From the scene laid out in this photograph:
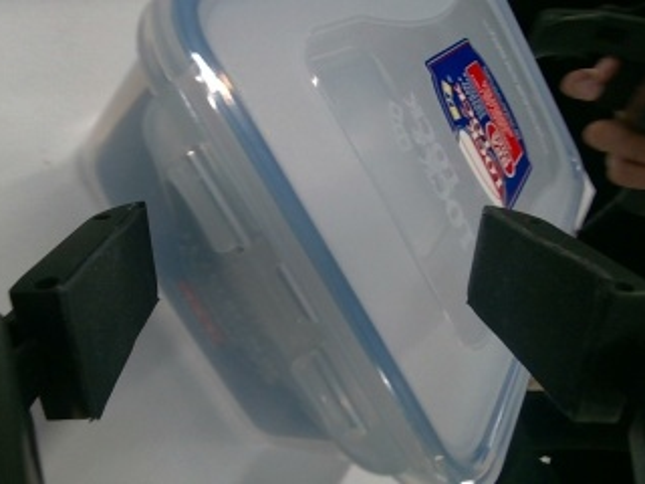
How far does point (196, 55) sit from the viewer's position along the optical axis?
7.5 centimetres

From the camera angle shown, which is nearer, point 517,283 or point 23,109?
point 517,283

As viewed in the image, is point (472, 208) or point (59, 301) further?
point (472, 208)

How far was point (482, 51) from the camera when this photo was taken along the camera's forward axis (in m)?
0.156

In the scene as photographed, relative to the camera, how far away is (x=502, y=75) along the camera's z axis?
0.165 meters

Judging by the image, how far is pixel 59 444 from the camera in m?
0.096

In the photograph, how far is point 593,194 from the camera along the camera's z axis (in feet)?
1.543

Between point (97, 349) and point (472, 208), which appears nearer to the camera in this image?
point (97, 349)

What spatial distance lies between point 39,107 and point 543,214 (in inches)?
6.40

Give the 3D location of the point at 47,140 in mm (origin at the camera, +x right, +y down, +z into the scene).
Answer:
(-75, -28, 113)

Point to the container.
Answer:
[341,202]

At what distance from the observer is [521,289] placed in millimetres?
90

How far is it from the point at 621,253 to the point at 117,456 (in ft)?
1.516

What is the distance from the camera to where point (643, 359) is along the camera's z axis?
74 millimetres

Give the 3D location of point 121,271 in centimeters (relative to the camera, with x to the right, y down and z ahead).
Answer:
(-3.8, 0.6, 8.0)

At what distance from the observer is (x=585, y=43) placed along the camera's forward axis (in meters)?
0.266

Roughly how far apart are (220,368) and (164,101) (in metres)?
0.082
